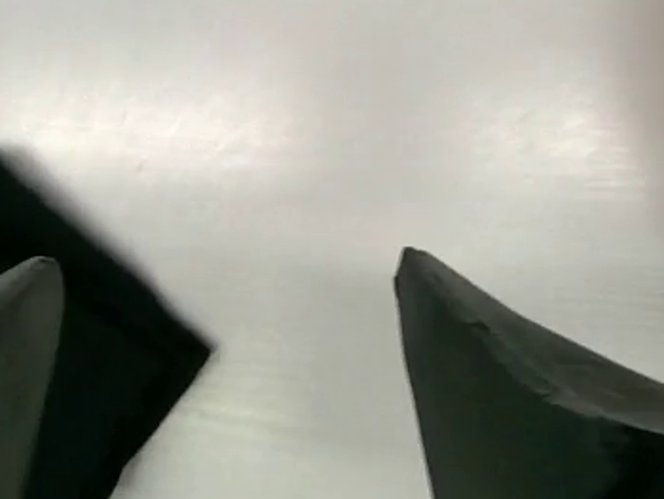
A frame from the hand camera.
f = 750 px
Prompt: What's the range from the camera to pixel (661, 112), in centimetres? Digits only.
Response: 28.9

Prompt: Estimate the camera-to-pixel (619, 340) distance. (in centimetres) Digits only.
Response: 29.7

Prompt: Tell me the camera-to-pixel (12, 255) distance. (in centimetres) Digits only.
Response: 29.7

